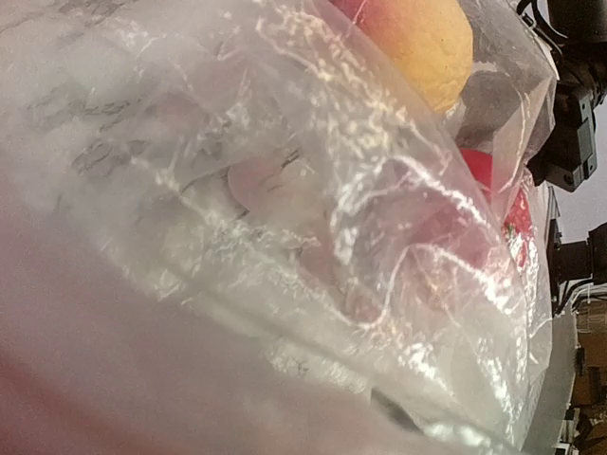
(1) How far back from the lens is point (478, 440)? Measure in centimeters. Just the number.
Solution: 20.0
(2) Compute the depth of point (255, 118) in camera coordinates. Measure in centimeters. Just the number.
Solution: 12.1
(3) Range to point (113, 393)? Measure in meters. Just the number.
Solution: 0.075
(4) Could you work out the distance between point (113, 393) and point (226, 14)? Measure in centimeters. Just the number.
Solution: 15.5
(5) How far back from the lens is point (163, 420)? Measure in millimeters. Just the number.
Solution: 82
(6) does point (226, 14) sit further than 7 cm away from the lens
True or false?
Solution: true
